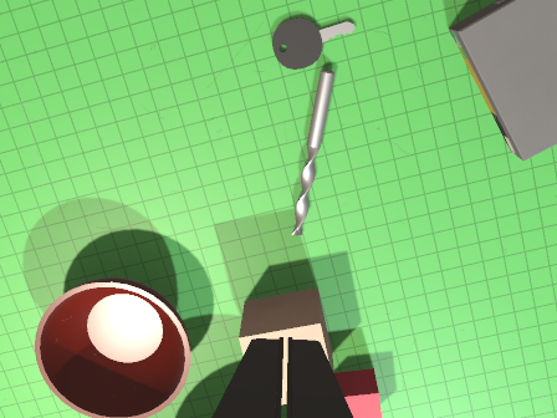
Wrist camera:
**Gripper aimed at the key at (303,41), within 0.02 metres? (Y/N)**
N.

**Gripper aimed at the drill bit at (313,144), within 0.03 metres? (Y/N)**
Y.

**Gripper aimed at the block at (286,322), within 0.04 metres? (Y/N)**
N.

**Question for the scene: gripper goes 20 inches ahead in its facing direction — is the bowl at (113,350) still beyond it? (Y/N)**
N.

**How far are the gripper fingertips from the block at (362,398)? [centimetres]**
Approximately 26.8 centimetres.

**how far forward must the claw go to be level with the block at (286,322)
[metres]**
Approximately 0.205 metres.

